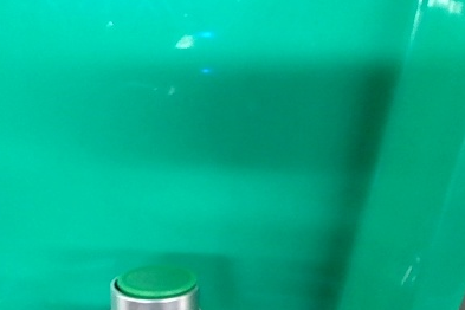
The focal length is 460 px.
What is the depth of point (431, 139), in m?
0.125
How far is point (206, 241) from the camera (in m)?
0.162
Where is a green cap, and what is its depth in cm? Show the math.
Location: (150, 283)
Endpoints: (116, 282), (195, 282)
Apparent size = 195 - 116 = 79 px
True size ~ 2.5 cm
Distance = focal length * true size / apparent size = 460 * 2.5 / 79 = 14.6 cm
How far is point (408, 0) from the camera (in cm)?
12.6
